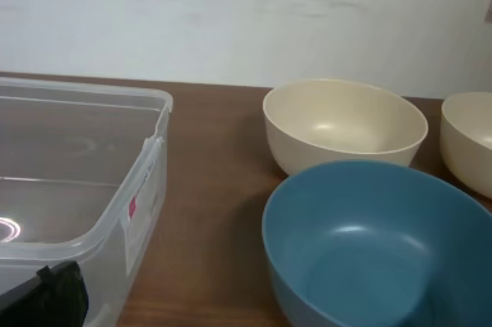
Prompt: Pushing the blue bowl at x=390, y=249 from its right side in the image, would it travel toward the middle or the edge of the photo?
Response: The middle.

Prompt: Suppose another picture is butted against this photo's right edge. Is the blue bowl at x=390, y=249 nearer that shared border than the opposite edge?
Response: Yes.

